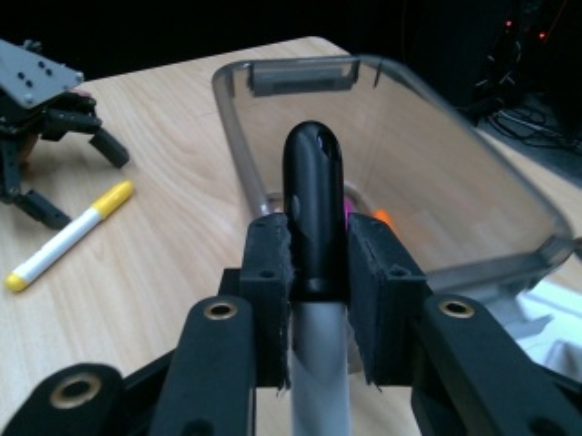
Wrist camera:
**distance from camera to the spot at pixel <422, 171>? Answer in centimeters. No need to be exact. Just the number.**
32

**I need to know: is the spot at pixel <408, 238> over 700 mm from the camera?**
No.

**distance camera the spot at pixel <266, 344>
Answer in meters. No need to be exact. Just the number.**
0.08

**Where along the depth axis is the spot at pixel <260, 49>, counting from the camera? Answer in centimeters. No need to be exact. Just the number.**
65

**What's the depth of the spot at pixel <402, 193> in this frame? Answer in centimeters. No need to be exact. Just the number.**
35

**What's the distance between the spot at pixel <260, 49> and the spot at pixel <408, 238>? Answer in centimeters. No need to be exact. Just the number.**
44

